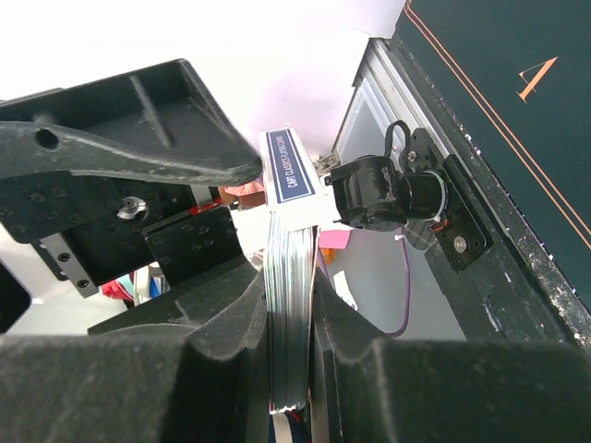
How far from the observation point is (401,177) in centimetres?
44.2

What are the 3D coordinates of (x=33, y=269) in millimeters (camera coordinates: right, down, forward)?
(-146, 25, 199)

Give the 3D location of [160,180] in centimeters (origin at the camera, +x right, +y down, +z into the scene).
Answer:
(-4.8, -1.6, 12.9)

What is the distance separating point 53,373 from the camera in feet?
0.105

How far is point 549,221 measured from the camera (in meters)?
0.331

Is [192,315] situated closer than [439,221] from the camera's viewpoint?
Yes

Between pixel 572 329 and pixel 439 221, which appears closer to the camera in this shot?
pixel 572 329

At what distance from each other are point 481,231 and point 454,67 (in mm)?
200

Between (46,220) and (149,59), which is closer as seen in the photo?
(46,220)

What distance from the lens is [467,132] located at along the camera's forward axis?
0.423 metres

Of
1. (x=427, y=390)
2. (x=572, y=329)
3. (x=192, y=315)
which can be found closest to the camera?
(x=427, y=390)

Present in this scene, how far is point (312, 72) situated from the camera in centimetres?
64.1

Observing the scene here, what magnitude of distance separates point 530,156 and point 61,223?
1.269 feet

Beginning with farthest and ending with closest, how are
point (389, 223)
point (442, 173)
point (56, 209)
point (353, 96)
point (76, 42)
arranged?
point (353, 96), point (76, 42), point (442, 173), point (389, 223), point (56, 209)

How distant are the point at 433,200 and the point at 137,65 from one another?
0.490m

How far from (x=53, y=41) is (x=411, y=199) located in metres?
0.544

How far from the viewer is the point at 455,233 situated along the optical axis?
17.59 inches

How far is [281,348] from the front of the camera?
103 mm

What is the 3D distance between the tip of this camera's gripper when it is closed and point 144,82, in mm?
104

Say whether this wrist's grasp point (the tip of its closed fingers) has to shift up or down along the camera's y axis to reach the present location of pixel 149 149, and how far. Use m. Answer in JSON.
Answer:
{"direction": "up", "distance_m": 0.047}

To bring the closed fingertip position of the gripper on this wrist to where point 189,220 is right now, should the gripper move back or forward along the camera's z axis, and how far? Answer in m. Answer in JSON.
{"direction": "forward", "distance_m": 0.056}

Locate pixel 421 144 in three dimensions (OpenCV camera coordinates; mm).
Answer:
(175, -112, 502)

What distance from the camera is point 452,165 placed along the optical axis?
454 mm

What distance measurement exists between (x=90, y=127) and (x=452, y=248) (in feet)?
1.385

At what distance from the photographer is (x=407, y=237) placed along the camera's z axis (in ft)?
1.819

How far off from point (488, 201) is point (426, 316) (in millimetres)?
199

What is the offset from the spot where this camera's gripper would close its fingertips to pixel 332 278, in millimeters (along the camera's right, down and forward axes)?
(89, 106, 711)
